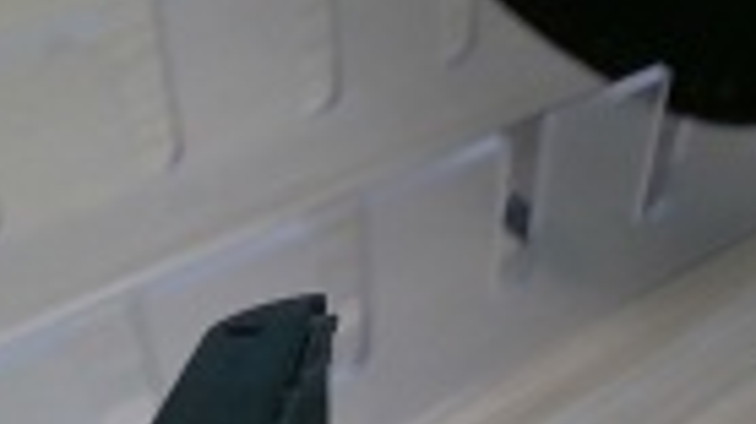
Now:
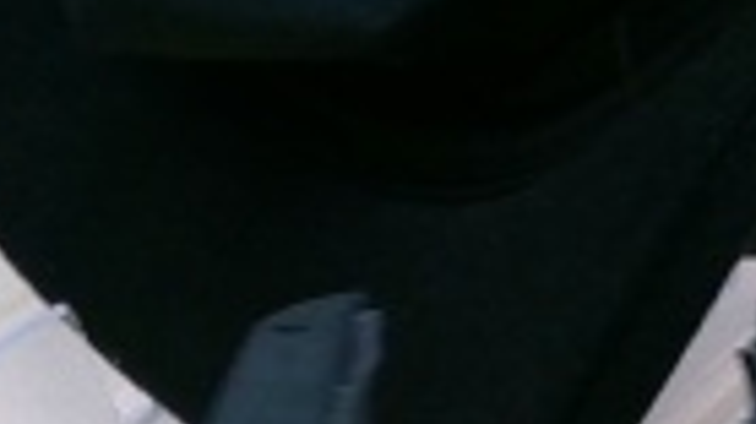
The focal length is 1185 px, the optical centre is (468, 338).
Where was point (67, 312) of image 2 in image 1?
out of view
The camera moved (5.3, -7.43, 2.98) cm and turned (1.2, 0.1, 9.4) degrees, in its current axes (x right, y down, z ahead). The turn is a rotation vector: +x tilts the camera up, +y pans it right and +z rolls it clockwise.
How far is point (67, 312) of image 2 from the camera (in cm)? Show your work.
Match in image 1: out of view, so can't triangulate
Depth by eye ≈ 21.6 cm
